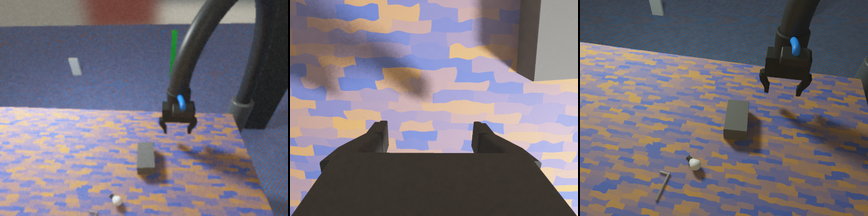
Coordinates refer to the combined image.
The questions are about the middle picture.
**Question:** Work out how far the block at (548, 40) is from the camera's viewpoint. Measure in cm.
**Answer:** 15.4cm

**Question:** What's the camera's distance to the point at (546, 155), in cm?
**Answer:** 23.1cm

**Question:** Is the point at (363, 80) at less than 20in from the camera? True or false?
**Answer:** True

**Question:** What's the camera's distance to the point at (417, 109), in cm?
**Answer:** 21.5cm

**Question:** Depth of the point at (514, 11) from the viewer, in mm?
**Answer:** 183mm

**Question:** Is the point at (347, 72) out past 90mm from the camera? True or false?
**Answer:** True

